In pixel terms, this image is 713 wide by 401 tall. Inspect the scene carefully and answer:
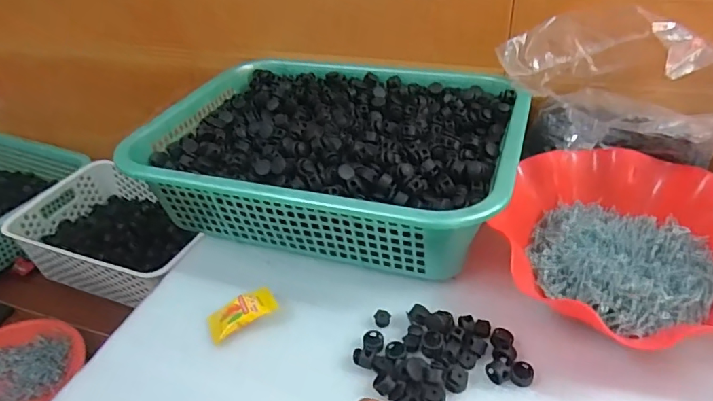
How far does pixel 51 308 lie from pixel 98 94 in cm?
61.5

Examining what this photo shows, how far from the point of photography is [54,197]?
845mm

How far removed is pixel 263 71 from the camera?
0.678 m

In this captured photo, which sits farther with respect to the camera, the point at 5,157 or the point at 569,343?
the point at 5,157

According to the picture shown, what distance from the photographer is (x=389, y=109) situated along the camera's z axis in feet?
1.937

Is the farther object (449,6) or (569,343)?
(449,6)

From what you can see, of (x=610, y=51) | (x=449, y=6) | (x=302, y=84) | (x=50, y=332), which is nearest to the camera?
(x=610, y=51)

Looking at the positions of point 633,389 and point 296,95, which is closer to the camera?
point 633,389

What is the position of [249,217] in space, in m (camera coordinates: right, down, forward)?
(-0.104, 0.016, 0.485)

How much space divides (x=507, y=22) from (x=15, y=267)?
870 millimetres

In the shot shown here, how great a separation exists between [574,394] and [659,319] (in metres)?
0.087

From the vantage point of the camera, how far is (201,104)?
61.5 cm

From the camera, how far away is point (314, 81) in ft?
2.155

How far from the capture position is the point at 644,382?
366mm

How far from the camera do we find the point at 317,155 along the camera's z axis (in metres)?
0.484

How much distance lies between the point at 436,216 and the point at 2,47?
3.780ft

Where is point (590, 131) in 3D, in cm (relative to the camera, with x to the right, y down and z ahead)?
(22.3, -6.6, 47.4)

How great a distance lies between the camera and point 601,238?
45.1 centimetres

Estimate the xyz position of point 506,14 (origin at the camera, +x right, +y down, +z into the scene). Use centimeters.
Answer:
(16.8, -20.9, 55.8)

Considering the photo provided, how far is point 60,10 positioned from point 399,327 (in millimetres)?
1143

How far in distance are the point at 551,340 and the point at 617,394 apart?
5.8 cm

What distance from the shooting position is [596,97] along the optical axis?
47.8 cm

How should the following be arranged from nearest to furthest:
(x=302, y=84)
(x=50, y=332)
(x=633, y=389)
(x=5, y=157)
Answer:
1. (x=633, y=389)
2. (x=302, y=84)
3. (x=50, y=332)
4. (x=5, y=157)
